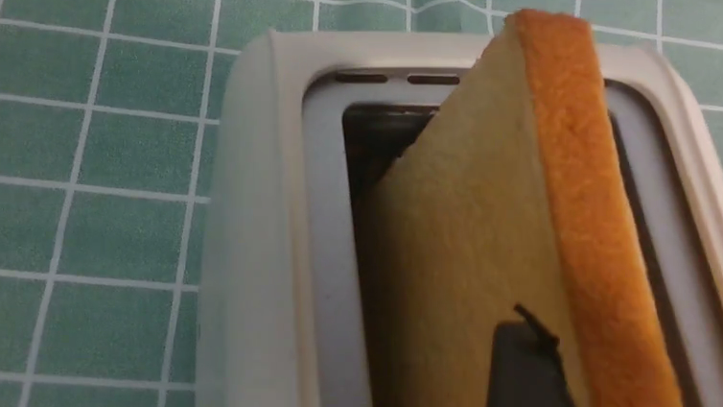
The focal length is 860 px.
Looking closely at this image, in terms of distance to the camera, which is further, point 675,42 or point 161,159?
point 675,42

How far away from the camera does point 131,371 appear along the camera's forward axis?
335mm

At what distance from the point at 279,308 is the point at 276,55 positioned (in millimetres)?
64

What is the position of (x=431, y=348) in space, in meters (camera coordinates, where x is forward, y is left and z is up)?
(0.178, -0.014, -0.030)

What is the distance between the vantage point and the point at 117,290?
0.349 meters

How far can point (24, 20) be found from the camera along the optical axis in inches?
15.57

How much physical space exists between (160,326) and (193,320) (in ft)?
0.042

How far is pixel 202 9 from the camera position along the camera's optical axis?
1.381ft

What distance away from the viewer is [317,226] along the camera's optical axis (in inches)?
7.75

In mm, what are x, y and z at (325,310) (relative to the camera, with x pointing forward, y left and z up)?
(189, 8, -23)

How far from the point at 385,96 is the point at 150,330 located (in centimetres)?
17.4

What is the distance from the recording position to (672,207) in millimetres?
212

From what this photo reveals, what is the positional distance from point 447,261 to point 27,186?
24.5 cm

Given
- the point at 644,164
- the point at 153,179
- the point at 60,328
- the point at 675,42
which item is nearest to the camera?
the point at 644,164

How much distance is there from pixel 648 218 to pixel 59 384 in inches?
8.87

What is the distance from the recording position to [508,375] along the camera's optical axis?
101 millimetres

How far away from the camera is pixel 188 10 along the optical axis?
0.419m

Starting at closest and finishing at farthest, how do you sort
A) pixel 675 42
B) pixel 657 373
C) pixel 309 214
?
1. pixel 657 373
2. pixel 309 214
3. pixel 675 42

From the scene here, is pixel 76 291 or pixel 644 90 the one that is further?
pixel 76 291

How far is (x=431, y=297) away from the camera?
0.179m

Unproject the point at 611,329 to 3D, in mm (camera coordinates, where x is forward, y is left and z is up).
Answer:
(125, -36, -18)

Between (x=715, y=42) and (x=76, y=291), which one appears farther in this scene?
(x=715, y=42)

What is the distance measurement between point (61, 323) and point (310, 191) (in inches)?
7.07
